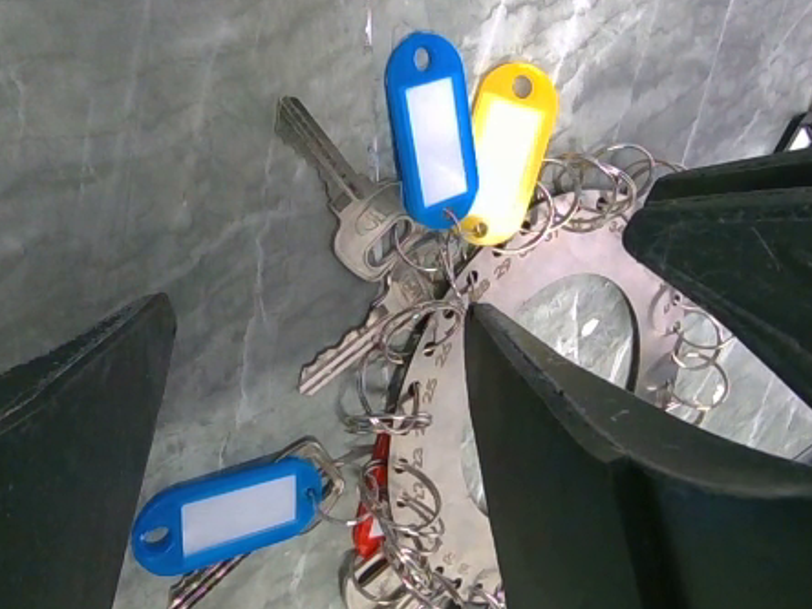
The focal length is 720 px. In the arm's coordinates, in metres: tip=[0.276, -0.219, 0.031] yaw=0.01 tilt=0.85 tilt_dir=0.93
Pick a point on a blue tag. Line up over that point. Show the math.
Blue tag: at (203, 522)
Going straight down, the gripper lands at: (265, 287)
Gap right in the picture ≈ -0.018 m
Gap up in the picture ≈ -0.056 m
Picture right, in the arm's axes = (cos(yaw), sin(yaw)) = (cos(0.01), sin(0.01)) = (1.000, 0.010)
Picture up, in the arm's axes = (-sin(yaw), cos(yaw)) = (-0.010, 1.000)
Move = gap right × picture right + gap up × picture up = -0.018 × (1.000, 0.010) + (-0.056) × (-0.010, 1.000) = (-0.017, -0.056) m
New position = tip + move = (0.276, -0.219) + (-0.017, -0.056) = (0.259, -0.275) m
Distance to move = √((-0.017)² + (-0.056)²) = 0.059 m
Lined up before the move (within 0.02 m)? 0.059 ≥ 0.02, so no
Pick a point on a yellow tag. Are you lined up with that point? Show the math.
Yellow tag: at (516, 105)
Going straight down, the gripper lands at: (265, 287)
Gap right in the picture ≈ 0.070 m
Gap up in the picture ≈ 0.040 m
Picture right, in the arm's axes = (cos(yaw), sin(yaw)) = (cos(0.01), sin(0.01)) = (1.000, 0.010)
Picture up, in the arm's axes = (-sin(yaw), cos(yaw)) = (-0.010, 1.000)
Move = gap right × picture right + gap up × picture up = 0.070 × (1.000, 0.010) + 0.040 × (-0.010, 1.000) = (0.070, 0.041) m
New position = tip + move = (0.276, -0.219) + (0.070, 0.041) = (0.346, -0.178) m
Distance to move = √(0.070² + 0.041²) = 0.081 m
Lined up (within 0.02 m)? 0.081 ≥ 0.02, so no
